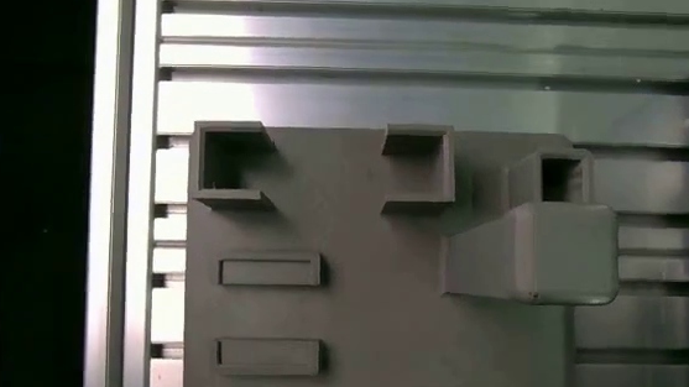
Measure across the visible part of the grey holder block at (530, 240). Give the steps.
Real span ≈ 2.8 cm
Edge pixels: (530, 203), (530, 303)
Span in pixels = 303 − 203 = 100 px
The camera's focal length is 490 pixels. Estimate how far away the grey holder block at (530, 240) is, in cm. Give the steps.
Depth = focal length × real span ÷ span in pixels = 490 × 2.8 ÷ 100 = 13.7 cm
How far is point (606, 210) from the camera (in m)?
0.14
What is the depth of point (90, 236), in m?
0.28
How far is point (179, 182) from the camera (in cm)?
27.7
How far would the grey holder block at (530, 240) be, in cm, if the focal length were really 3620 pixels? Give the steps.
Depth = focal length × real span ÷ span in pixels = 3620 × 2.8 ÷ 100 = 101.4 cm
